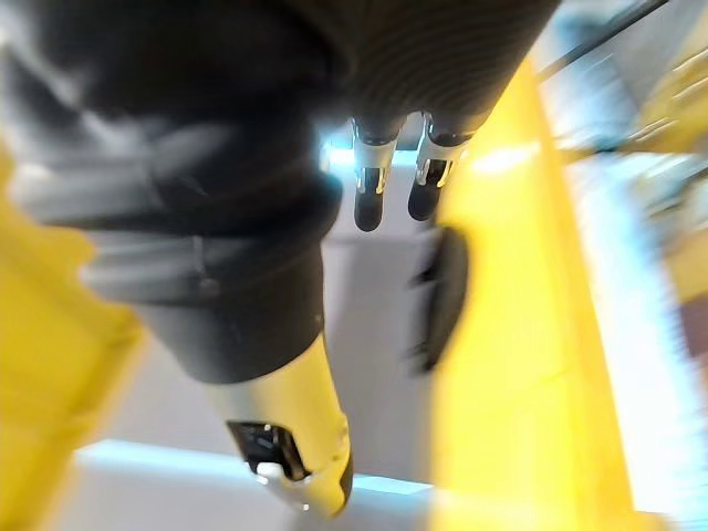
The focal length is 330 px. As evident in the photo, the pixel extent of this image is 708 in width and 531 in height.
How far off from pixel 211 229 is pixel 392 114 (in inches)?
2.26

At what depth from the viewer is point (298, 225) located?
0.073m

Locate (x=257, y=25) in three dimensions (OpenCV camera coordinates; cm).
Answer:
(-1.6, -4.7, 6.2)

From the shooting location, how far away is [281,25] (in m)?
0.060

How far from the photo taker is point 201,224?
7.5 cm

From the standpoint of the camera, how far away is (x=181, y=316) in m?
0.083

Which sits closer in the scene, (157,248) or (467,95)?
(157,248)

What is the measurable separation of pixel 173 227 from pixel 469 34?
3.12 inches

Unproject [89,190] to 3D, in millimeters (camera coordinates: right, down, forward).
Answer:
(-46, -16, 60)

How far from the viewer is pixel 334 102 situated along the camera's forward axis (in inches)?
2.54

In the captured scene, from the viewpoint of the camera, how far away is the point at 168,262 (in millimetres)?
70

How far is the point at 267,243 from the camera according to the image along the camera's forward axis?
0.069 m

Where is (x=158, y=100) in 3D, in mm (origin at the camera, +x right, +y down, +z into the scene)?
(-35, -33, 62)

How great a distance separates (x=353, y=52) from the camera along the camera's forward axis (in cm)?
7.3

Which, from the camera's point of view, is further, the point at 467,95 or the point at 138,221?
the point at 467,95

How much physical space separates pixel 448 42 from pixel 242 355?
0.105 m

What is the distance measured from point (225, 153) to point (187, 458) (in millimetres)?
979

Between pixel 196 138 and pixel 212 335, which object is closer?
pixel 196 138

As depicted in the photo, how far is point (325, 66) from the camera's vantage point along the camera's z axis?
0.062 meters

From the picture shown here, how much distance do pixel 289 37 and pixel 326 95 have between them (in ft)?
0.039

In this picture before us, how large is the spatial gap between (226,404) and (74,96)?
0.361 feet
